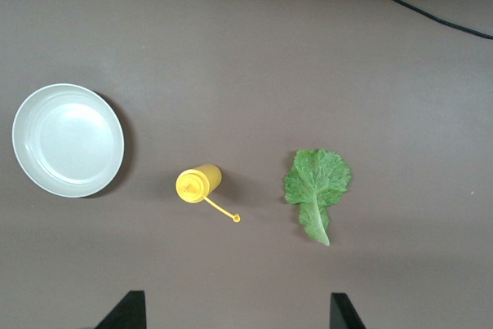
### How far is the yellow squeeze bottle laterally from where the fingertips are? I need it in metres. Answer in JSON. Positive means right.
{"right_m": -0.073}

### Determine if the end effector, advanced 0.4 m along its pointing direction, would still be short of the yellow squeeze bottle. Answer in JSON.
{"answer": false}

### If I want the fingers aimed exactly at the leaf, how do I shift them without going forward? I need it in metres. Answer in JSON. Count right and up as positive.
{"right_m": 0.116, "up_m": 0.027}

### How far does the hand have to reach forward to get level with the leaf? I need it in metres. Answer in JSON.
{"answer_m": 0.403}

